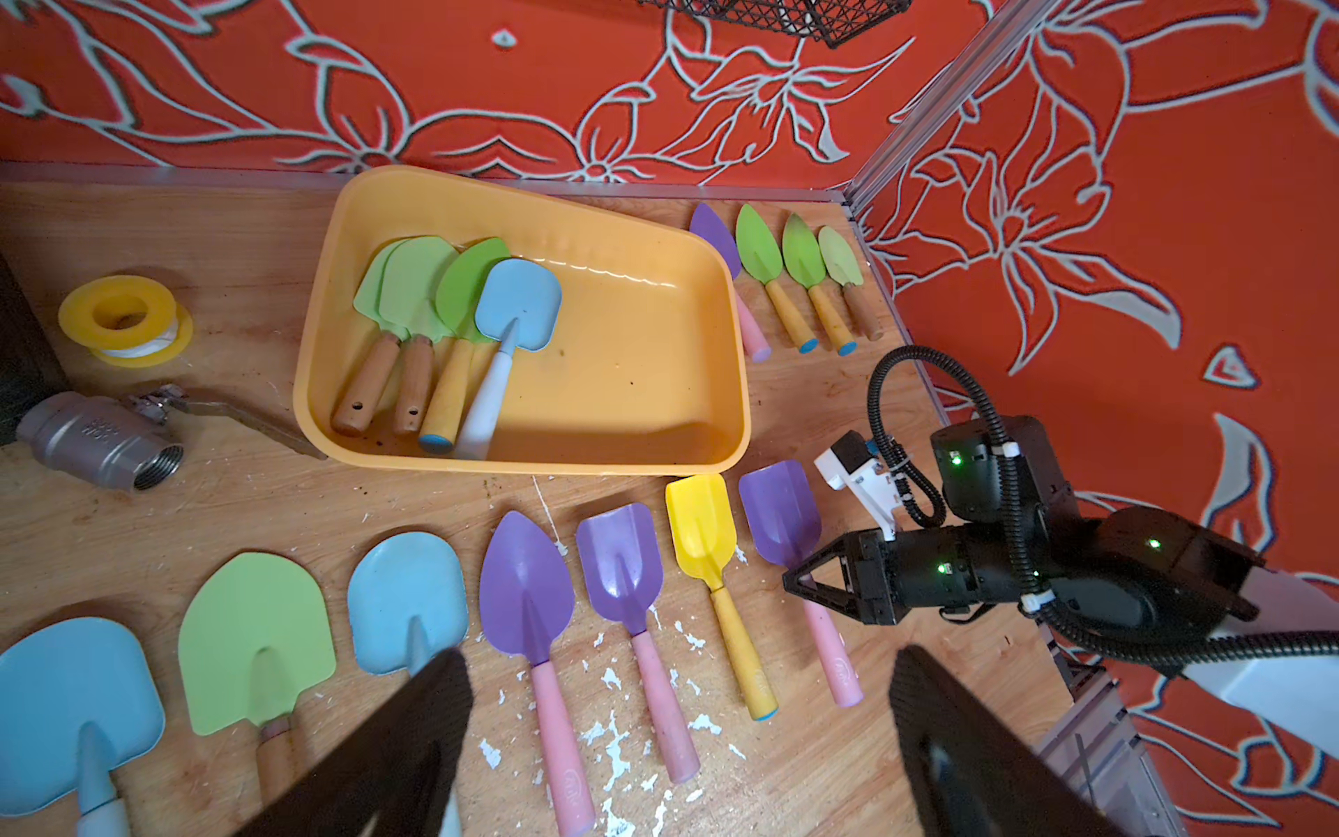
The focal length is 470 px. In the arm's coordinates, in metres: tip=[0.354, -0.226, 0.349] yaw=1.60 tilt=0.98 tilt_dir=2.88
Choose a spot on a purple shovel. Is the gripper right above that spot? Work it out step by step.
Purple shovel: pixel (527, 597)
Spot straight below the gripper: (514, 656)
Offset right in the image ≈ 0.004 m
Offset up in the image ≈ 0.040 m
Image right, in the arm's axes = (cos(yaw), sin(yaw)) = (cos(1.60), sin(1.60)) = (-0.029, 1.000)
Image up, in the arm's axes = (-sin(yaw), cos(yaw)) = (-1.000, -0.029)
Move = offset right · image right + offset up · image up = 0.004 · (-0.029, 1.000) + 0.040 · (-1.000, -0.029) = (-0.040, 0.003) m
Goal = tip + move = (0.354, -0.226) + (-0.040, 0.003) = (0.314, -0.223) m
Distance to move = √((-0.040)² + 0.003²) = 0.040 m
Lined up (within 0.02 m)? 0.040 ≥ 0.02, so no
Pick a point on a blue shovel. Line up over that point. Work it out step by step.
Blue shovel: pixel (406, 585)
Spot straight below the gripper: (514, 656)
Offset right in the image ≈ -0.084 m
Offset up in the image ≈ 0.044 m
Image right, in the arm's axes = (cos(yaw), sin(yaw)) = (cos(1.60), sin(1.60)) = (-0.029, 1.000)
Image up, in the arm's axes = (-sin(yaw), cos(yaw)) = (-1.000, -0.029)
Move = offset right · image right + offset up · image up = -0.084 · (-0.029, 1.000) + 0.044 · (-1.000, -0.029) = (-0.042, -0.085) m
Goal = tip + move = (0.354, -0.226) + (-0.042, -0.085) = (0.312, -0.311) m
Distance to move = √((-0.042)² + (-0.085)²) = 0.095 m
Lined up already (within 0.02 m)? 0.095 ≥ 0.02, so no
